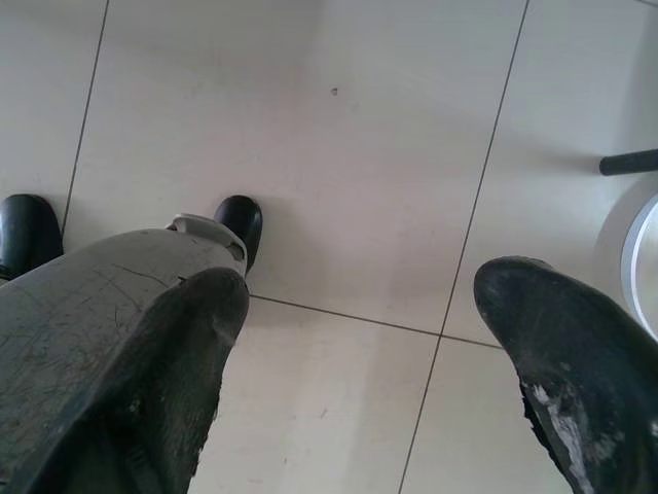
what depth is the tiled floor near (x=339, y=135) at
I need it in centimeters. Somewhere near 61.2 centimeters.
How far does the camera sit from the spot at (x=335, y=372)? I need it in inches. Roughly 25.9 inches from the viewpoint.
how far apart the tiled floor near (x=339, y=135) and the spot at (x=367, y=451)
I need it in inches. Close to 19.7 inches.
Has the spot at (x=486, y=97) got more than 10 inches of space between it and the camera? yes
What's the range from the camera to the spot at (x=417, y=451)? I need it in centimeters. The depth is 68.3 centimeters.
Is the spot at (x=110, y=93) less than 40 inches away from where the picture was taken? yes
